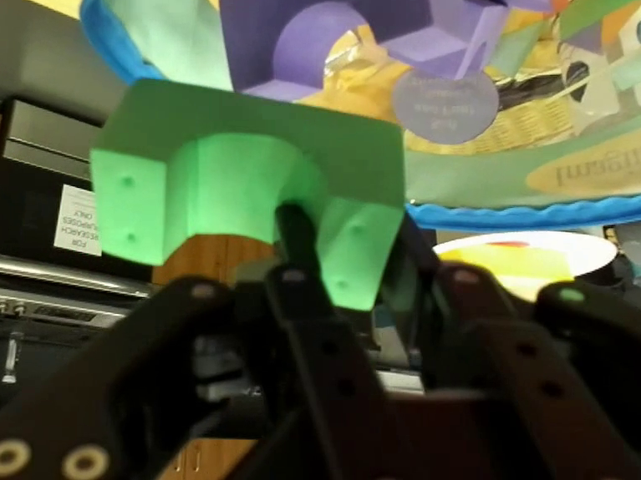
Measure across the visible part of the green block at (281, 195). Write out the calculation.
Real size ~ 7.6 cm
Opposite edges: (91, 154), (400, 222)
Size in pixels = sqrt((400 - 91)**2 + (222 - 154)**2) = 316 px
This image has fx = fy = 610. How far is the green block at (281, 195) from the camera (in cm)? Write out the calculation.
Distance = focal length * real size / size in pixels = 610 * 7.6 / 316 = 14.7 cm
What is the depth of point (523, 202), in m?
0.291
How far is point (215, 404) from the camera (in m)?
0.119
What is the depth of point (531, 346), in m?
0.096
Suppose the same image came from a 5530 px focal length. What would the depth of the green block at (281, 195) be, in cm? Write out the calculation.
Distance = focal length * real size / size in pixels = 5530 * 7.6 / 316 = 133.0 cm
